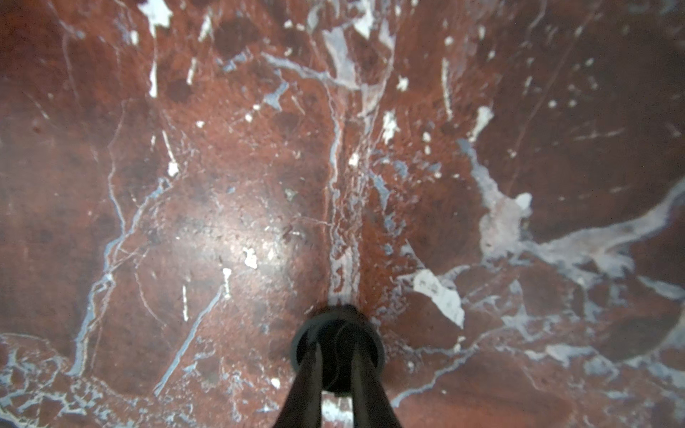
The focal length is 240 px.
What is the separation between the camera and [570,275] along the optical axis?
0.086 m

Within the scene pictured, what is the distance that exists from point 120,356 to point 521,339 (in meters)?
0.171

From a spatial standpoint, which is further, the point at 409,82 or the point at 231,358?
the point at 231,358

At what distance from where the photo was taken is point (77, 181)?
9.1 cm

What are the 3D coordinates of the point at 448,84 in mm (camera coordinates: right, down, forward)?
(36, -38, 75)

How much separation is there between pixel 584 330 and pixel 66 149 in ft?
0.668

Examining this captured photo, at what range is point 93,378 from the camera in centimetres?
11.2

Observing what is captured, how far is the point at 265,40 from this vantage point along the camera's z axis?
0.076 meters

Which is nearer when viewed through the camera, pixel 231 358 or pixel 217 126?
pixel 217 126

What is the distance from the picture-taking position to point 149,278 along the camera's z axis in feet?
0.323

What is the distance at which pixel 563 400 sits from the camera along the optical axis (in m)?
0.098

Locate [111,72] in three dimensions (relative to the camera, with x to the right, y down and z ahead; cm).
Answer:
(-7.6, -4.5, 8.1)

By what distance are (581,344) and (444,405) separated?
0.057m

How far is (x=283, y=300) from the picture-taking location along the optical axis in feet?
0.316

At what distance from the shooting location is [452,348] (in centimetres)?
9.6

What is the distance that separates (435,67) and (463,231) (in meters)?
0.051
